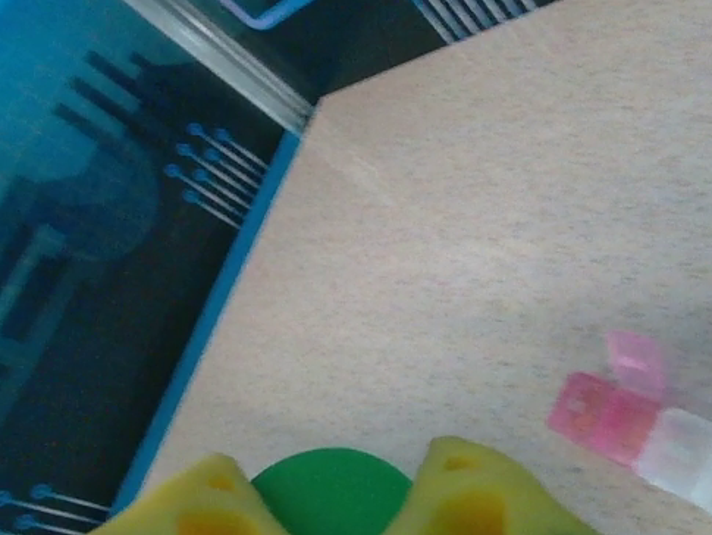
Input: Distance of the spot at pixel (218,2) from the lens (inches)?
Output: 30.6 inches
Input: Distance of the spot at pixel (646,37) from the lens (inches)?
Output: 18.8 inches
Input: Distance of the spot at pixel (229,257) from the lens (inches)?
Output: 33.9 inches
